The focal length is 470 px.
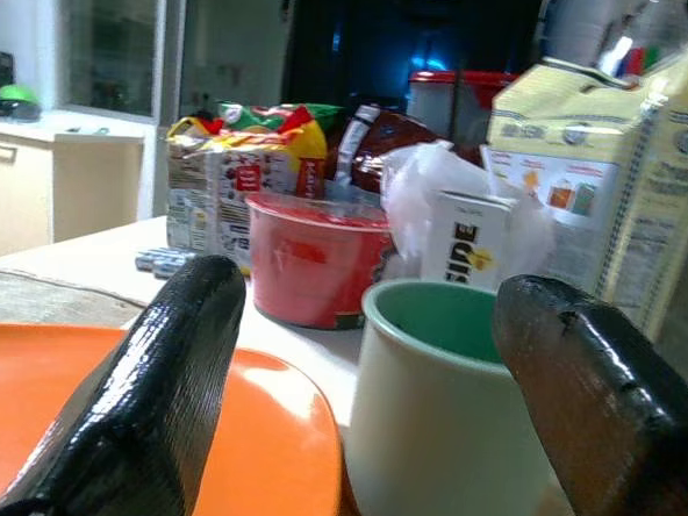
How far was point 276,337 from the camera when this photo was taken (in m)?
0.33

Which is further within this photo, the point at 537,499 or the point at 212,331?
the point at 537,499

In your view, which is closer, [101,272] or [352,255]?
[352,255]

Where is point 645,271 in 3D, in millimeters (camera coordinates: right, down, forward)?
(199, 9, 312)

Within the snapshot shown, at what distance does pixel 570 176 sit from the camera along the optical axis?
0.32m

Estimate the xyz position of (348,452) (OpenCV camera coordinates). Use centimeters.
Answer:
(0.2, 7.9, 19.0)

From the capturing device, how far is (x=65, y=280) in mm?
358

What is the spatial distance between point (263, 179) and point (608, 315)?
0.36 metres

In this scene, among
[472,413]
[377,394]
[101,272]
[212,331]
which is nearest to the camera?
[212,331]

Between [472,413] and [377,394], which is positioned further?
[377,394]

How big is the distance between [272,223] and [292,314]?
0.07 meters

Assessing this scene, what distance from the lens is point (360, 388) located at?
17.9 cm

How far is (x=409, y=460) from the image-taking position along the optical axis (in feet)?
0.51

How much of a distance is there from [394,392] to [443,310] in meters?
0.07

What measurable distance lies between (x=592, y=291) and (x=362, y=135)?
0.777 ft

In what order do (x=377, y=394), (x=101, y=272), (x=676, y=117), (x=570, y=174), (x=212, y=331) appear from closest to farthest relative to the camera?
(x=212, y=331) → (x=377, y=394) → (x=676, y=117) → (x=570, y=174) → (x=101, y=272)

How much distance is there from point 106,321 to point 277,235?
0.12m

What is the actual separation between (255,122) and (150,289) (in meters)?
0.23

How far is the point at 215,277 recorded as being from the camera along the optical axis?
0.09 m

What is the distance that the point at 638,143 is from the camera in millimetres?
282

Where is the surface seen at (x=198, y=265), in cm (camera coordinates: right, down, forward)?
(-2.8, 0.1, 9.0)

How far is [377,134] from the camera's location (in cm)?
43.1

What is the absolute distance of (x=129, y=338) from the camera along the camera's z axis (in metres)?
0.07
